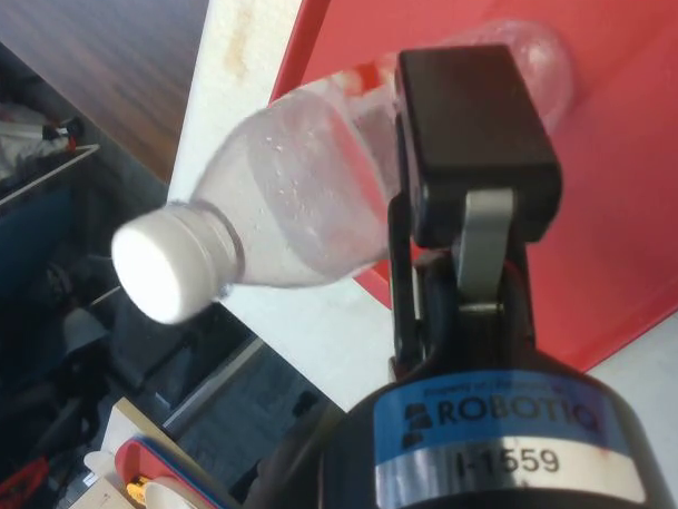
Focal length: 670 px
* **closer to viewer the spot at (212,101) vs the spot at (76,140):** The spot at (212,101)
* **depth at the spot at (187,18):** 18.9 inches
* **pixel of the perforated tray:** Not in the image
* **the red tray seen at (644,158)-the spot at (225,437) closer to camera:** The red tray seen at (644,158)
